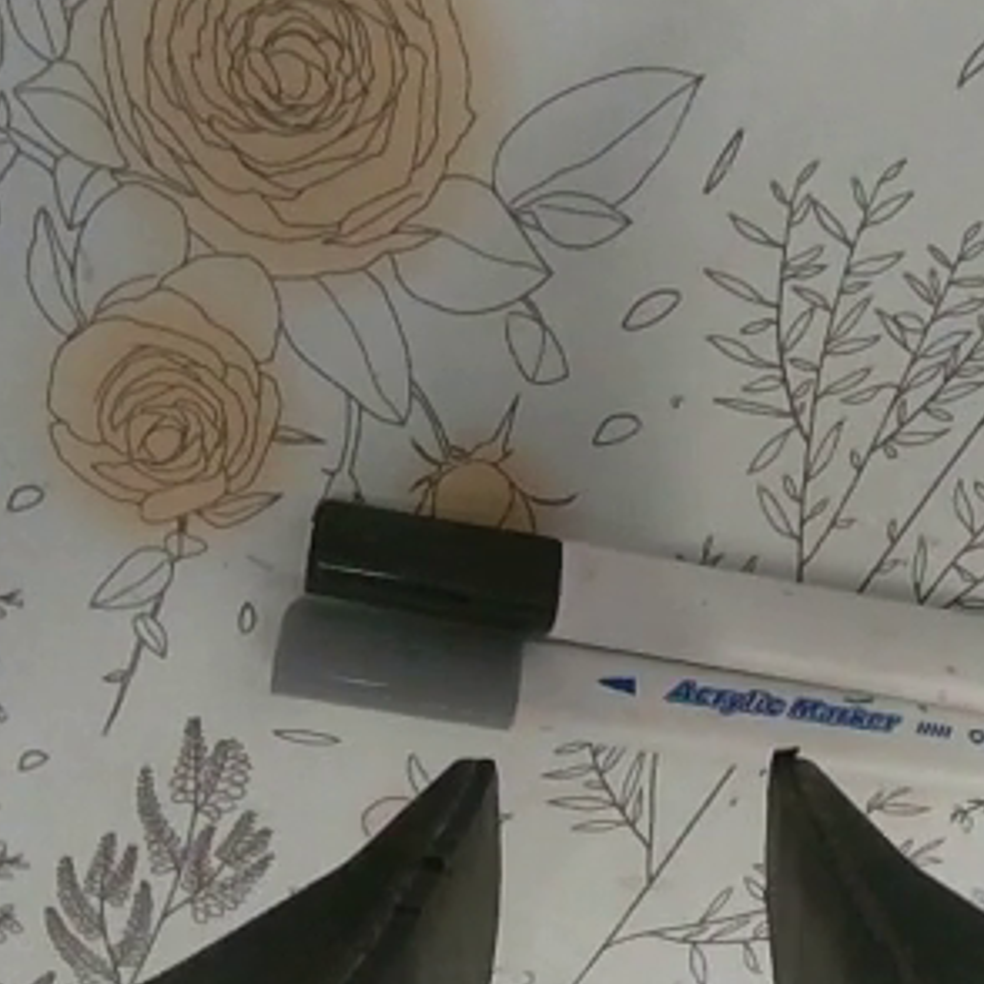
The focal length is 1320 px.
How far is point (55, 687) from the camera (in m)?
0.169
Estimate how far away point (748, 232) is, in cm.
15.5
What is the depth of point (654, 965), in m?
0.204
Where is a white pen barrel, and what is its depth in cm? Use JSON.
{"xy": [637, 604], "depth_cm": 16.5}
